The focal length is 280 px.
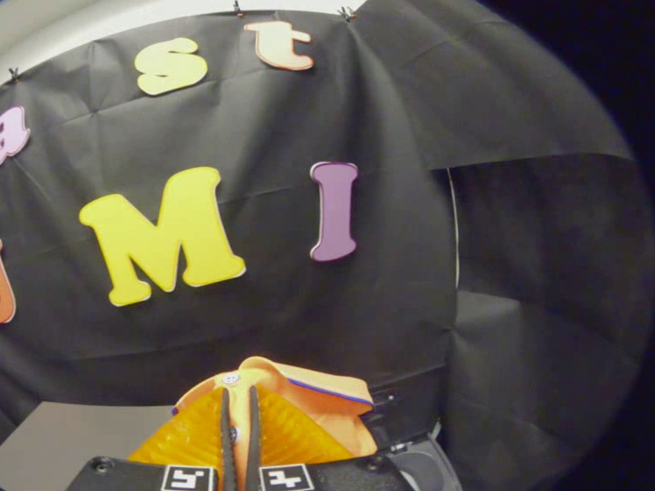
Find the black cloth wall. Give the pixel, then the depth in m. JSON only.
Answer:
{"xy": [217, 326], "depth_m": 0.667}

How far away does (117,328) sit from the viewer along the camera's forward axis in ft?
1.812

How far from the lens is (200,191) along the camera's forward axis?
0.600 metres

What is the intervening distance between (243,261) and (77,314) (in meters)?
0.490

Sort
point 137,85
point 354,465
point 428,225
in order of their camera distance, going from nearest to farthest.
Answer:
point 354,465 < point 137,85 < point 428,225

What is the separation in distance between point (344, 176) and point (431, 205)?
0.269 meters

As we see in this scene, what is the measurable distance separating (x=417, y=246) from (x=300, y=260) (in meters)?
0.346

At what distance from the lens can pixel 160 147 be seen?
0.551 meters

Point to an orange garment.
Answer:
[288,396]

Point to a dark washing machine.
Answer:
(420, 471)

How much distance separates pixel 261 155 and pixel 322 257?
34.0 cm

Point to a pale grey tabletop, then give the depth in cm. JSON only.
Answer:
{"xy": [68, 449], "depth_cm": 16.0}

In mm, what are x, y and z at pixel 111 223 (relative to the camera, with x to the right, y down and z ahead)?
(-492, -76, 519)

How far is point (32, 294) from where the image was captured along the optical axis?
1.424 ft

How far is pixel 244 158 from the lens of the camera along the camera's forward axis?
63.6 centimetres

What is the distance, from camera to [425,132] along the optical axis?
2.335 ft

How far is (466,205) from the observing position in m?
0.746

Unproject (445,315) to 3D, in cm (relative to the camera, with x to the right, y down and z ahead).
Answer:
(38.5, 23.0, 81.1)

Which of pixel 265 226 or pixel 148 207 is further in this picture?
pixel 265 226

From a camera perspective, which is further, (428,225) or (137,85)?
(428,225)

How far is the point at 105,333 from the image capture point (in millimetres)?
538
